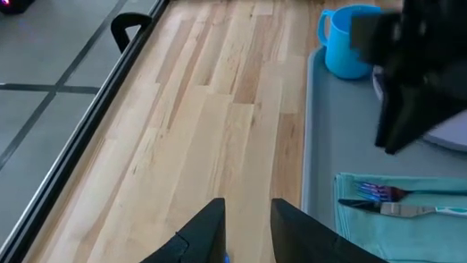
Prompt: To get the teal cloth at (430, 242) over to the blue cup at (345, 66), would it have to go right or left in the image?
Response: Left

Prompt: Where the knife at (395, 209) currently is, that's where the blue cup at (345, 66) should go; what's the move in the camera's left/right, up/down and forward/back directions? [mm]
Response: 11 mm to the right, 214 mm down, 121 mm back

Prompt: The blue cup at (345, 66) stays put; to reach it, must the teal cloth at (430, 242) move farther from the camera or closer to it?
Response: Farther

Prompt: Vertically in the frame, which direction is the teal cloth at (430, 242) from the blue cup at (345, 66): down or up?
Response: Down

